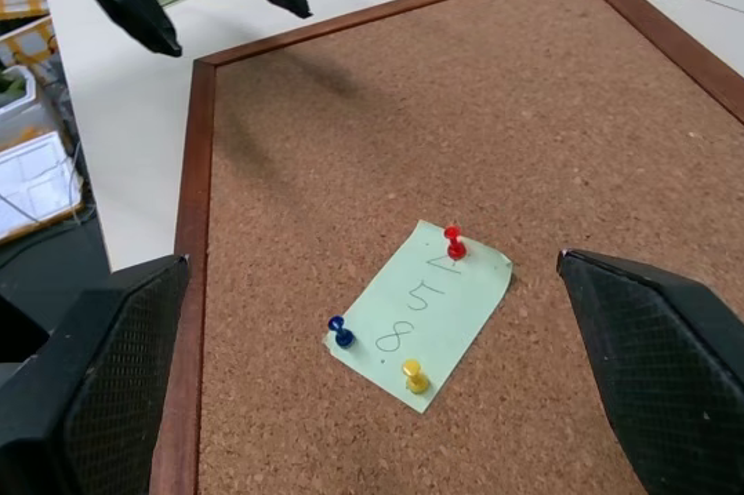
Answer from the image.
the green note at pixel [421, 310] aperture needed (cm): 4.9
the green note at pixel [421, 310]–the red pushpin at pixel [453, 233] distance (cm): 3.6
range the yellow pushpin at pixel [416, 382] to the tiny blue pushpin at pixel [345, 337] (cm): 3.3
